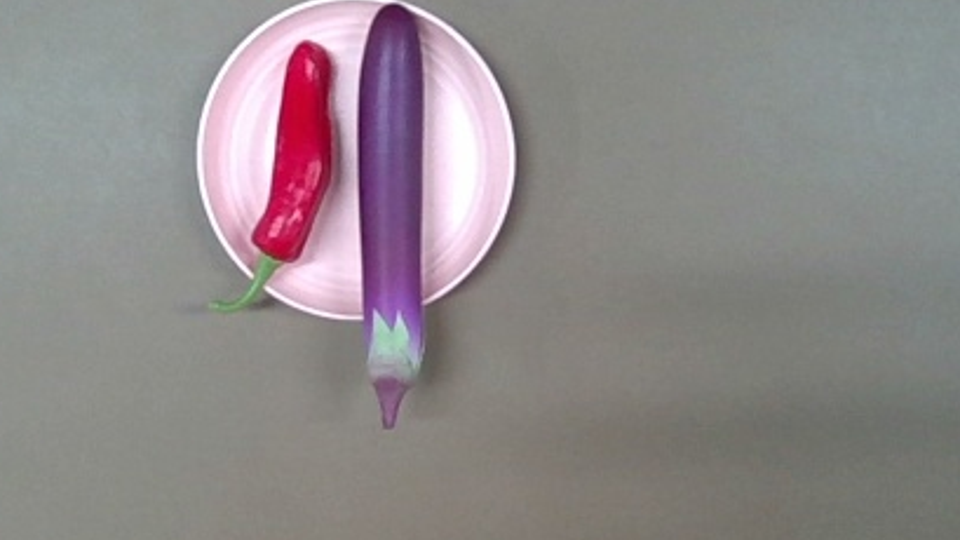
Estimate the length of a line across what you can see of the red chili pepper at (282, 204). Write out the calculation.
Real size ≈ 15.7 cm
Edge pixels: (252, 300), (329, 56)
Apparent size = √((329 − 252)² + (300 − 56)²) = 256 px
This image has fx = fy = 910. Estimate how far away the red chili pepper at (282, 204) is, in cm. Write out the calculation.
Distance = focal length × real size ÷ apparent size = 910 × 15.7 ÷ 256 = 55.8 cm
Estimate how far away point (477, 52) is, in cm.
57.4
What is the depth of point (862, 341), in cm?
60.2
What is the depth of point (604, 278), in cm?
59.9
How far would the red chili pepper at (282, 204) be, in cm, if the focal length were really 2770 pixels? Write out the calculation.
Distance = focal length × real size ÷ apparent size = 2770 × 15.7 ÷ 256 = 169.9 cm
